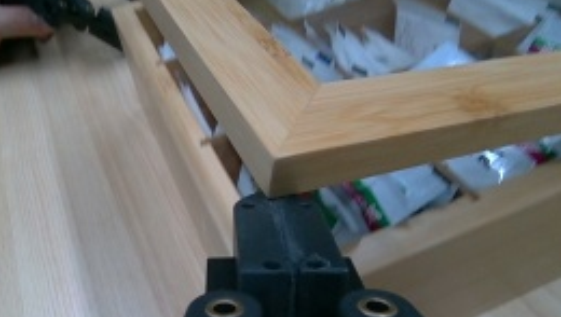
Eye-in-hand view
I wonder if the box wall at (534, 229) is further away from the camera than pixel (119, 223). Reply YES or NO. NO
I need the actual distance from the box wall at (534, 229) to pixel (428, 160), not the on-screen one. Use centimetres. 8.1 centimetres
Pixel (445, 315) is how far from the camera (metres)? 0.187 metres
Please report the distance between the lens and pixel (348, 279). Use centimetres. 7.7 centimetres
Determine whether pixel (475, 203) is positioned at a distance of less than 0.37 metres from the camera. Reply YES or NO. YES
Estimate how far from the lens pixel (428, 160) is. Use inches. 4.4 inches
